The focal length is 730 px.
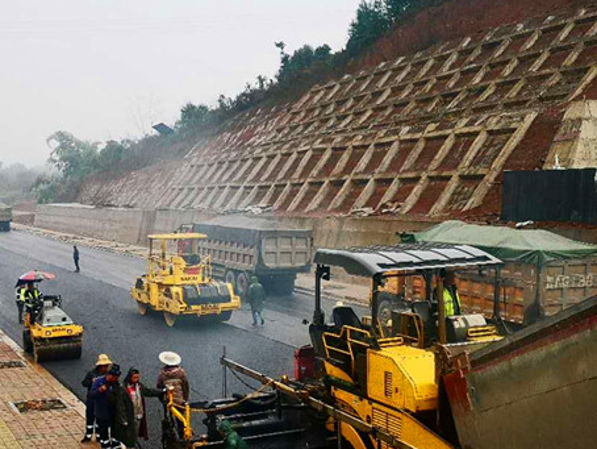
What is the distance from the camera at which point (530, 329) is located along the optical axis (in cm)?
671

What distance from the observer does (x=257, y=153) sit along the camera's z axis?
166ft

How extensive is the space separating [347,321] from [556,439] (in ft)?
13.6

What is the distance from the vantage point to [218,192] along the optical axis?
49.2 m

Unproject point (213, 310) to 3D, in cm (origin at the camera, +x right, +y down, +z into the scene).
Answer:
(-247, 248, 2108)

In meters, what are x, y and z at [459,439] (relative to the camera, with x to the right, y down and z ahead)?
(1.66, 2.22, 7.56)

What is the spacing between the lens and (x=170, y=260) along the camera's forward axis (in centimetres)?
2266

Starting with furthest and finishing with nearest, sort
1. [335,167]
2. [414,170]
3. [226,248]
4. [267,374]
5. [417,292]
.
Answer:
1. [335,167]
2. [414,170]
3. [226,248]
4. [267,374]
5. [417,292]

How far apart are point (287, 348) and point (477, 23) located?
35322 mm

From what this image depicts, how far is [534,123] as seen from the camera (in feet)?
99.4

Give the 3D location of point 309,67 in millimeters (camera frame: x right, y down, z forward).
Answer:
(860, -12972, 62755)

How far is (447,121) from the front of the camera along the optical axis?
36.2m

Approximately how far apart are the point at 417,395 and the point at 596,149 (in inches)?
830

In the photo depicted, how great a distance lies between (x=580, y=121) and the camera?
2662 cm

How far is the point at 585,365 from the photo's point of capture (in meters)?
6.21

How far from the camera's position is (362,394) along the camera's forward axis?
9056 millimetres

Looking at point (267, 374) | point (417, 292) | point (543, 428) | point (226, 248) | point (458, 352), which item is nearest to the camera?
point (543, 428)

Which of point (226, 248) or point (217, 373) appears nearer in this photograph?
point (217, 373)

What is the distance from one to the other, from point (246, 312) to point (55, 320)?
25.2 ft

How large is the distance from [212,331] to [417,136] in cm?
1886

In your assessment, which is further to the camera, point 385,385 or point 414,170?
point 414,170

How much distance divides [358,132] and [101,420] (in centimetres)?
3395

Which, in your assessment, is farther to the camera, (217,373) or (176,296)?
(176,296)
